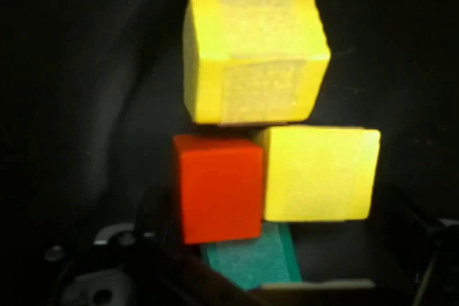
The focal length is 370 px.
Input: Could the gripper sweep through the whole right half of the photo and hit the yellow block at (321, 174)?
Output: Yes.
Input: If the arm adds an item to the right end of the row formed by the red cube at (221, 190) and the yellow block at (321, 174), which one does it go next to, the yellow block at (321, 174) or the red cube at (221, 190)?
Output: The yellow block.
